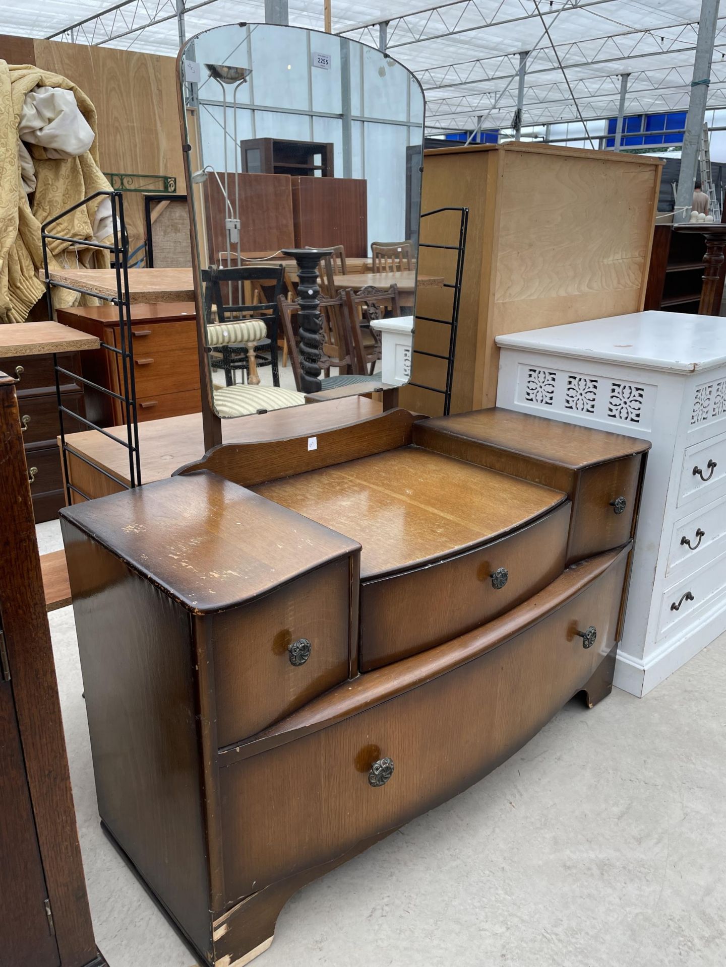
How much does the arched mirror glass at (301, 213) measure along its longest side (meters)?
0.80 metres
Looking at this photo, what's the depth of the black metal ladder shelf at (119, 353) (meters)?
2.24 metres
Not the length, the width: how wide is the arched mirror glass at (301, 213) (meters)?
0.48 metres
Give me the depth of the long bottom drawer at (414, 734). (Unit: meters)
2.14 metres
